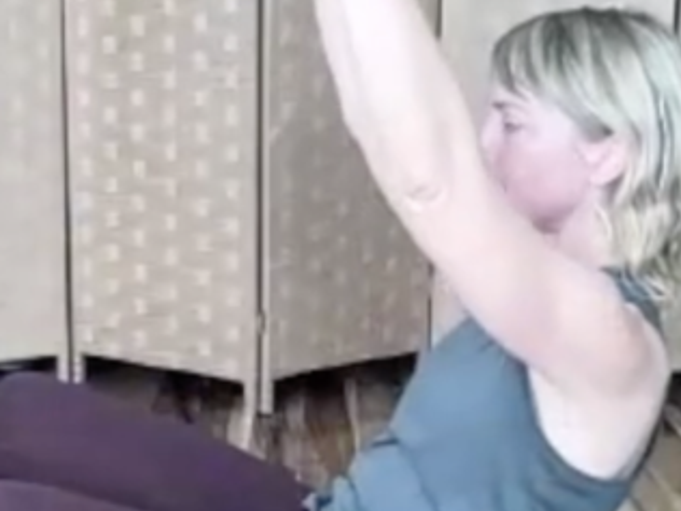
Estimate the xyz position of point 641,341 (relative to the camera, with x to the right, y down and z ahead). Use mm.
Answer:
(284, 82, 1664)

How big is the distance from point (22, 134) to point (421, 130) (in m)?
2.20

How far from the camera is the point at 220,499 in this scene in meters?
2.04

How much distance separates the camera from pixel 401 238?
3.73m

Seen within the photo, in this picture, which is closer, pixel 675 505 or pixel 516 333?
pixel 516 333

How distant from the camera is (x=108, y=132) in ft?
11.6

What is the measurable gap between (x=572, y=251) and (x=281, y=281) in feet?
6.04

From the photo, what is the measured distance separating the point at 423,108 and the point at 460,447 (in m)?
0.44

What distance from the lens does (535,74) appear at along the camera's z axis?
1.68 metres

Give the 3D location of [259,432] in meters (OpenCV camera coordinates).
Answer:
(-0.16, 0.35, 3.42)

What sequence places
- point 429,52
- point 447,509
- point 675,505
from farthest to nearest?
1. point 675,505
2. point 447,509
3. point 429,52

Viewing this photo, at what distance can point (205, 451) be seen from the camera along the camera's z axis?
2.08 meters

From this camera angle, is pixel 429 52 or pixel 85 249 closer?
pixel 429 52

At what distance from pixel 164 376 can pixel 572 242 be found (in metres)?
2.23

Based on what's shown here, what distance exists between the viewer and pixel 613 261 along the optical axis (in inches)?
66.6

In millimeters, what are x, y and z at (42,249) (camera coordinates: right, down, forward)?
(-621, -14, 3609)

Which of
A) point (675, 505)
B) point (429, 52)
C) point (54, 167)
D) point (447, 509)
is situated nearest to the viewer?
point (429, 52)

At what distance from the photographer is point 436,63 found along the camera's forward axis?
1.48 m

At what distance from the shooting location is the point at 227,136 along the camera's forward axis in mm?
3449

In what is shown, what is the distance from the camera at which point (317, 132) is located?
11.6 feet

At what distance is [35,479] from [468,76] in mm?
1853

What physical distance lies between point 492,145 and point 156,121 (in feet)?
6.09
